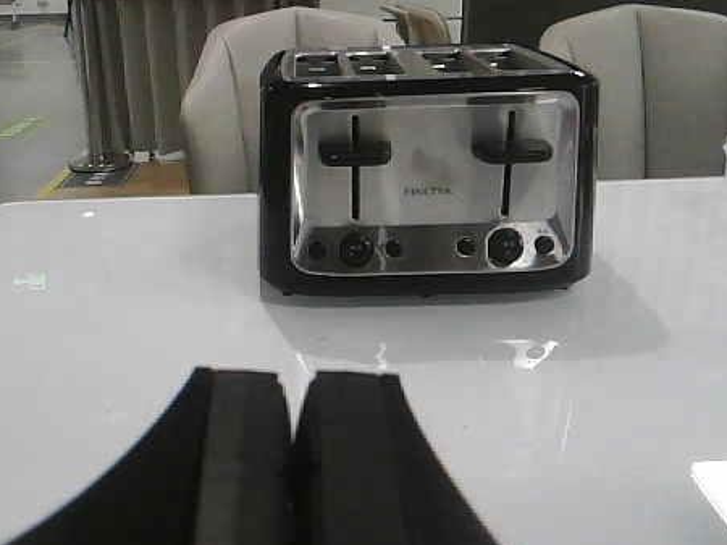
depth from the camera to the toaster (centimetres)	60.4
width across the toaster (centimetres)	25.2
